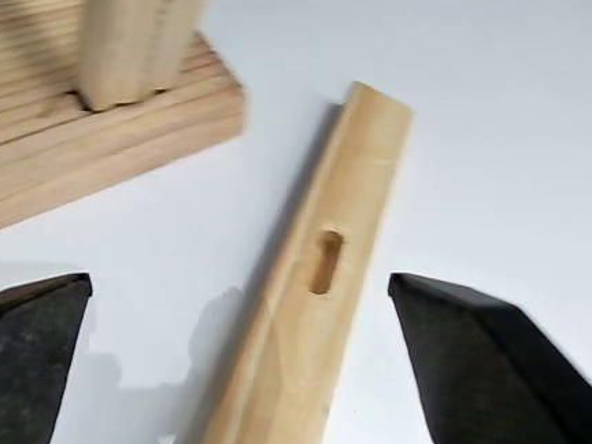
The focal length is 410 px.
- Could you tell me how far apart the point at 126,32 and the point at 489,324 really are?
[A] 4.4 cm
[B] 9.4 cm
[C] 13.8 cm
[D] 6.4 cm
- C
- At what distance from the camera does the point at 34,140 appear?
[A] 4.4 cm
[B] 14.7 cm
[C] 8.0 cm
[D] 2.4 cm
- B
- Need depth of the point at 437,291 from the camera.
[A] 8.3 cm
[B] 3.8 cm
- A
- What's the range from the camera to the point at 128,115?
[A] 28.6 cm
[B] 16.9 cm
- B
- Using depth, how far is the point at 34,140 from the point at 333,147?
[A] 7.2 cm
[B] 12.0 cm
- B
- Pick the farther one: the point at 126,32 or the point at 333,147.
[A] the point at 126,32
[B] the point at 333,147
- B
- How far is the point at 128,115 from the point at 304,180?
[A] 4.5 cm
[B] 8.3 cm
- B
